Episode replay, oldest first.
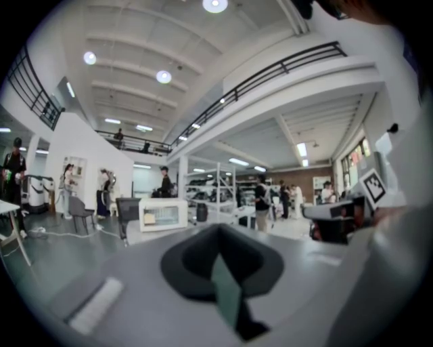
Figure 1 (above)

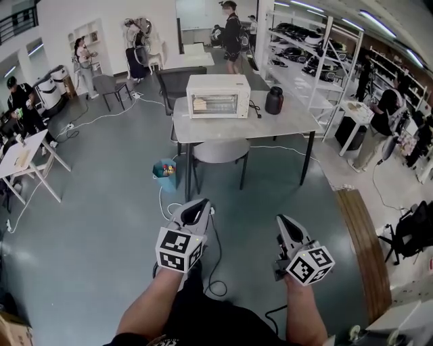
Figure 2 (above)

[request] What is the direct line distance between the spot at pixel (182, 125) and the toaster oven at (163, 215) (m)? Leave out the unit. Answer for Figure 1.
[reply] 6.6
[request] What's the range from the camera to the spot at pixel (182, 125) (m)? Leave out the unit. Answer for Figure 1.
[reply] 6.3
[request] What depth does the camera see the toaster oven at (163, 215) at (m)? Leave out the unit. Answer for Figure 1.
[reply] 1.0
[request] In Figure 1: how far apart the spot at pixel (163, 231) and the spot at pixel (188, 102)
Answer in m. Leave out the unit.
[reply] 5.5
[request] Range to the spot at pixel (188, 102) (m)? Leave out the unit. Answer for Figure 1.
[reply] 4.4
